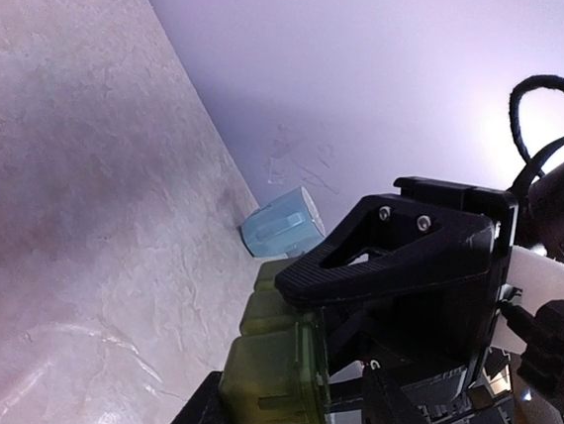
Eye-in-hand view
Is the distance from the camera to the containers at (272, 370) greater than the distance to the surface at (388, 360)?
no
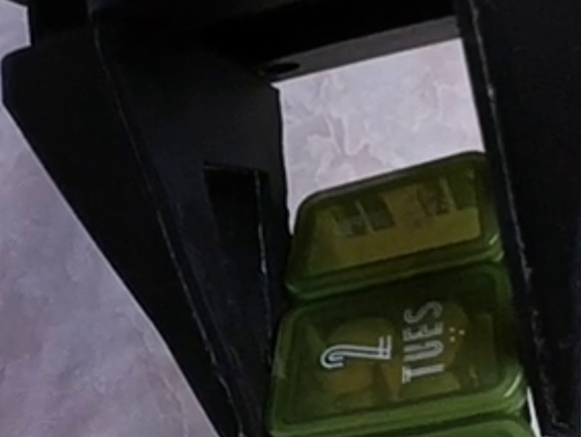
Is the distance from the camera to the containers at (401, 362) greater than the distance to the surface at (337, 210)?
no
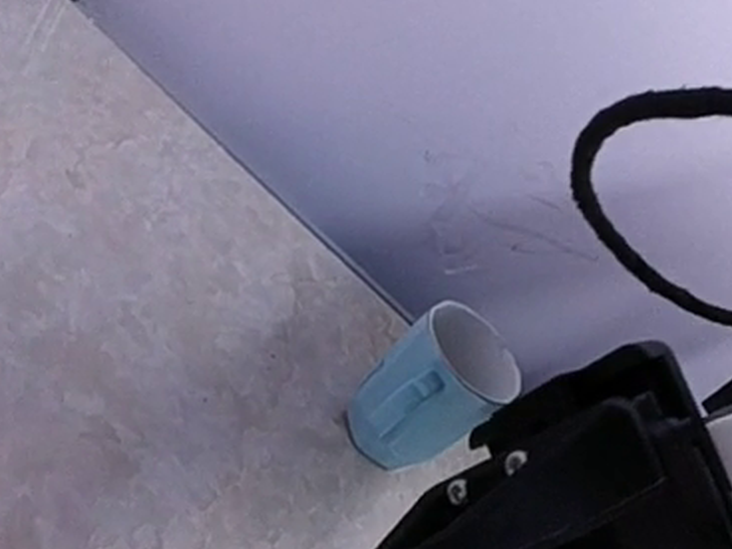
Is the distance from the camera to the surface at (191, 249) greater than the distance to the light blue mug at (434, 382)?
yes
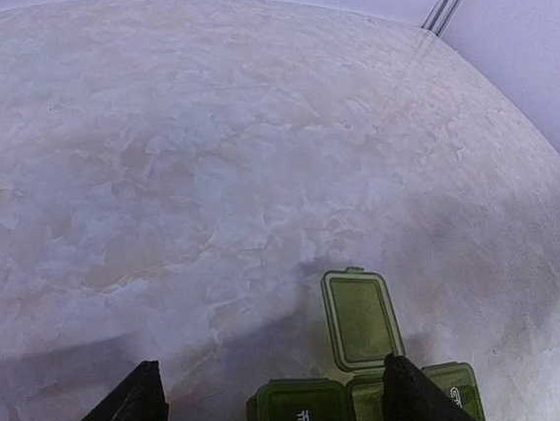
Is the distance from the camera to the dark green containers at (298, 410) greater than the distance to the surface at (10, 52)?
no
